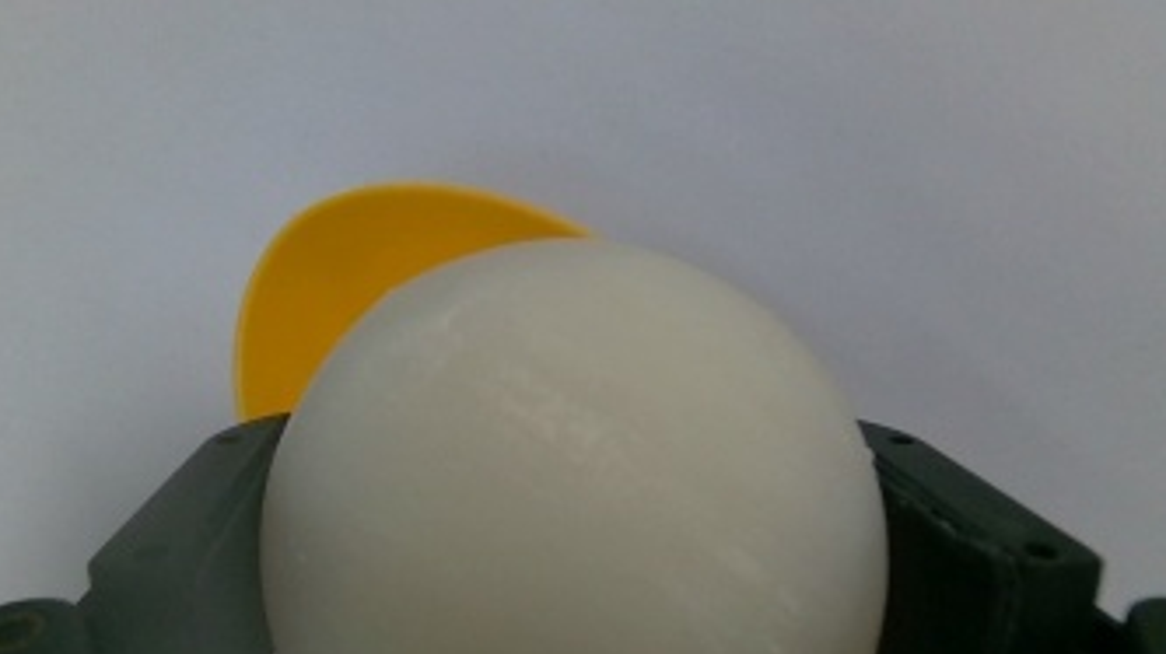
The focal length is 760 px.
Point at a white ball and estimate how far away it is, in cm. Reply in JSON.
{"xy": [575, 547], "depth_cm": 6.7}
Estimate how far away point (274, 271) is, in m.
0.128
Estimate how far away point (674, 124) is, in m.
0.185
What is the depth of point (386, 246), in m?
0.137
